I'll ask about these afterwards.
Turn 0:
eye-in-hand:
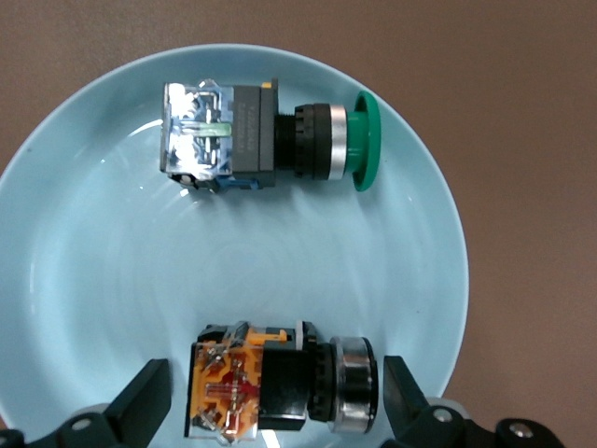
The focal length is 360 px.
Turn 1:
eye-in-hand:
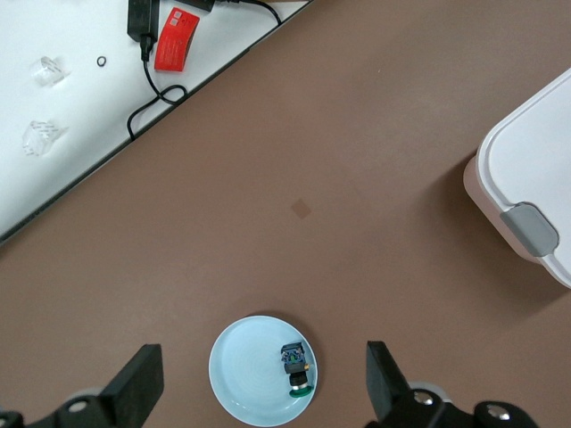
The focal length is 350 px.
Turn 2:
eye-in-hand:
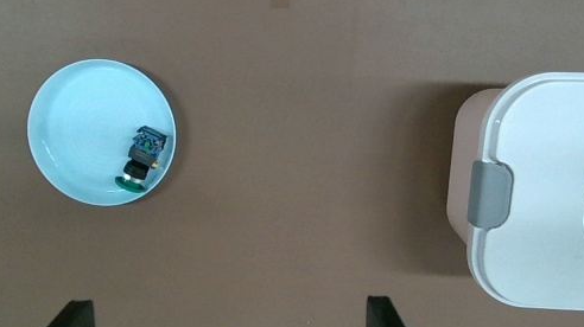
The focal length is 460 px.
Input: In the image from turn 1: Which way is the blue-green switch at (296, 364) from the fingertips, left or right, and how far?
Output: right: 2.3 cm
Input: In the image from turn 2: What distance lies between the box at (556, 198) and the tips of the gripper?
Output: about 40.1 cm
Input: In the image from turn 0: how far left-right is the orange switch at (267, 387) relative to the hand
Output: left: 0.2 cm
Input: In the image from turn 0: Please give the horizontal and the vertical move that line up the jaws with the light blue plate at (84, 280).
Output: left: 7.9 cm, up: 4.2 cm
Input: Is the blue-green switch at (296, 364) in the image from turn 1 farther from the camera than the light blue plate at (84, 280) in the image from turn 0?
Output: yes
